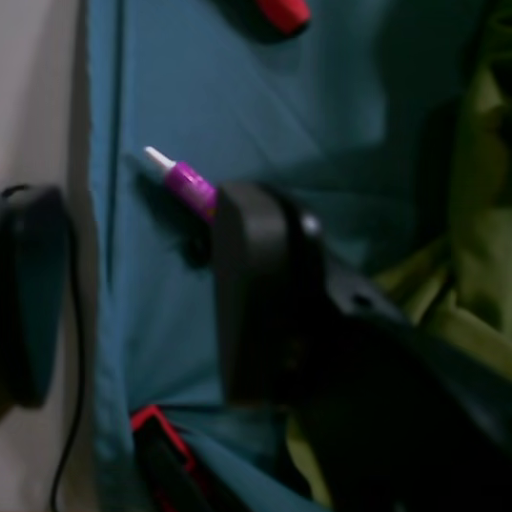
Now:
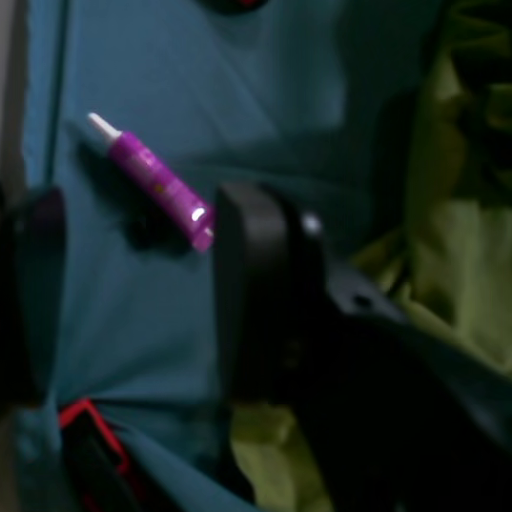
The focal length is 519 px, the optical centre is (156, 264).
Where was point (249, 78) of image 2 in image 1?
[292, 102]
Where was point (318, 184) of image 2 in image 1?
[362, 198]
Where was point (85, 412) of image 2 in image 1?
[153, 417]
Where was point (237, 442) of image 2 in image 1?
[293, 442]
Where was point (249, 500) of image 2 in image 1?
[305, 495]
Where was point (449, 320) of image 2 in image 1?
[495, 324]
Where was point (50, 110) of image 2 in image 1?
[110, 146]
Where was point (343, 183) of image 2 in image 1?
[387, 196]
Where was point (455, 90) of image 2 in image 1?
[496, 100]
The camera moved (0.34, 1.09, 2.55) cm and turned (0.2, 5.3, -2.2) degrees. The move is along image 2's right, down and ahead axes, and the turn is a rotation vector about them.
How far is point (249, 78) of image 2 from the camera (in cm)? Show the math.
In image 1: (292, 102)
Lens distortion: small
With the camera's turn undone = (292, 102) rotated by (-0.2, -5.3, 2.2) degrees = (248, 112)
Shift in y = 112 - 78 = 34 px
Pixels from centre = 112 - 264 = -152 px
Depth = (focal length * move down - pixels from centre * move ahead) / shift = (519 * 1.09 - (-152) * 2.55) / 34 = (565.71 - (-387.6)) / 34 = 953.31 / 34 = 28.0 cm
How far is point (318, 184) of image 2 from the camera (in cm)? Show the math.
In image 1: (362, 198)
Lens distortion: small
With the camera's turn undone = (362, 198) rotated by (-0.2, -5.3, 2.2) degrees = (310, 209)
Shift in y = 209 - 184 = 25 px
Pixels from centre = 209 - 264 = -55 px
Depth = (focal length * move down - pixels from centre * move ahead) / shift = (519 * 1.09 - (-55) * 2.55) / 25 = (565.71 - (-140.25)) / 25 = 705.96 / 25 = 28.2 cm
